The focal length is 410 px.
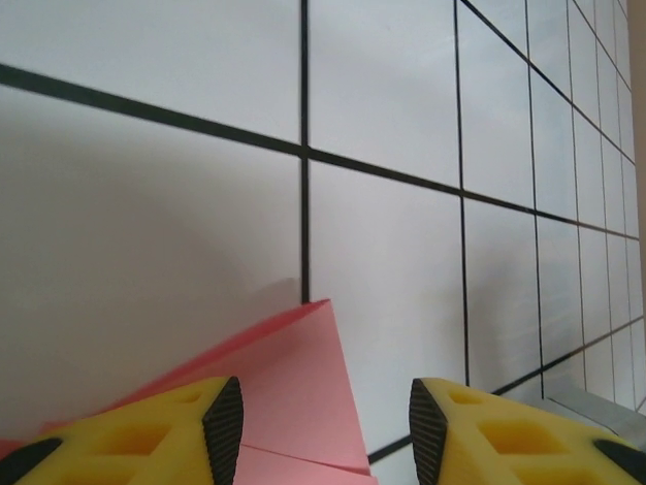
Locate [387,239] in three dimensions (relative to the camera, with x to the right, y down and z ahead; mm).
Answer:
(24, -1, 151)

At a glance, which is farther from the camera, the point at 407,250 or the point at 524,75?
the point at 524,75

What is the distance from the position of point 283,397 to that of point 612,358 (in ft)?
1.353

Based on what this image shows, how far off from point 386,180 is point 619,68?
0.523 metres

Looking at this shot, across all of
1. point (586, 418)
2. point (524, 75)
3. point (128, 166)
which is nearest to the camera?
point (128, 166)

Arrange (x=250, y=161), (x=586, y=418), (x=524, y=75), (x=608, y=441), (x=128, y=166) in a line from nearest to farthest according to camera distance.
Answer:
1. (x=608, y=441)
2. (x=128, y=166)
3. (x=250, y=161)
4. (x=586, y=418)
5. (x=524, y=75)

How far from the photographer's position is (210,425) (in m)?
0.073

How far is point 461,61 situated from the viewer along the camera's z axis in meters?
0.202

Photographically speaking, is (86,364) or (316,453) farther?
(316,453)

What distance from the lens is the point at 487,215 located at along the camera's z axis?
0.213 m

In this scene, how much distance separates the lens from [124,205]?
0.086 metres

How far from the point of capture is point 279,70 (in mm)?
119

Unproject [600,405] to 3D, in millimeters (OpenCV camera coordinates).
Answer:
(100, 59, 146)

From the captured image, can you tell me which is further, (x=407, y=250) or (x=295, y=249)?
(x=407, y=250)

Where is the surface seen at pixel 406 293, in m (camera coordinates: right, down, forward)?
(0.032, 0.020, 0.157)

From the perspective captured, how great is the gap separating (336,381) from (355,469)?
3.1 centimetres

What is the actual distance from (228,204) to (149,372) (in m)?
0.044

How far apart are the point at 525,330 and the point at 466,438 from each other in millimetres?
203

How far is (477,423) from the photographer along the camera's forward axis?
6.8cm

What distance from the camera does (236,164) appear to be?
0.107 m

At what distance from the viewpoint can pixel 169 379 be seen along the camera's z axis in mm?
90

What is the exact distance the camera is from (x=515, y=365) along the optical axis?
228 millimetres
